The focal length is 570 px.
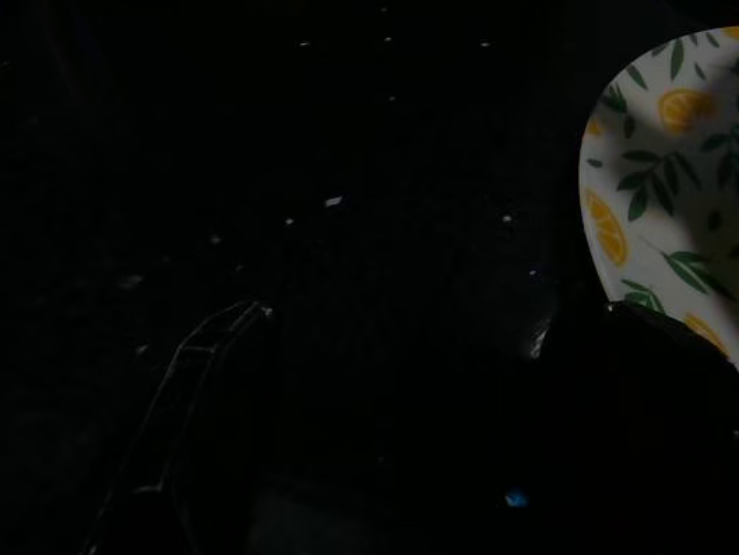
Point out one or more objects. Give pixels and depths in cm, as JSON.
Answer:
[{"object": "lemon plate", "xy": [676, 218], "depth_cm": 13.7}]

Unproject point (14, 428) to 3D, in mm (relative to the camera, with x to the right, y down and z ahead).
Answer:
(-66, 28, 109)

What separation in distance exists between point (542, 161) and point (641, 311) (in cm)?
7.2

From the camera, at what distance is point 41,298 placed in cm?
12.3

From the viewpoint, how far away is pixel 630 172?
140 millimetres

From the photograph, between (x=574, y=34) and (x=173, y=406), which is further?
(x=574, y=34)

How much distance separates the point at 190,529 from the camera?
0.07 m

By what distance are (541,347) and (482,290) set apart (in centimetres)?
1.9

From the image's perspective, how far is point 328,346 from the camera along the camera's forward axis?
0.12m

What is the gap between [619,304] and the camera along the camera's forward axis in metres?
0.10

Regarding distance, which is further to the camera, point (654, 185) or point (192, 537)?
point (654, 185)

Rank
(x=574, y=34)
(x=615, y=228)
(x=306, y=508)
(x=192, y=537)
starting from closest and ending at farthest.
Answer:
(x=192, y=537)
(x=306, y=508)
(x=615, y=228)
(x=574, y=34)

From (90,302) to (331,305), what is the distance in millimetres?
51

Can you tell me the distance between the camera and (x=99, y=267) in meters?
0.13

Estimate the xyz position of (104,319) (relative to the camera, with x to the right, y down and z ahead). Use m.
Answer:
(-0.056, 0.009, 0.122)

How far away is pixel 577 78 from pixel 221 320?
0.14 m

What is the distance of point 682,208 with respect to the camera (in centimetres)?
13.9

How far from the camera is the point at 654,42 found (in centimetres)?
19.5
